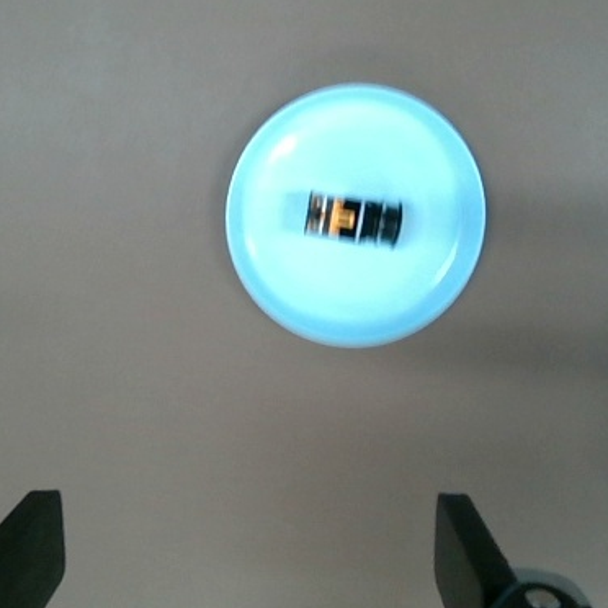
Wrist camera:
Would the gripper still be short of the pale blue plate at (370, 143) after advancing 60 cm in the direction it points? No
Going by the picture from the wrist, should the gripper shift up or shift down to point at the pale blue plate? up
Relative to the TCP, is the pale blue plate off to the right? Yes
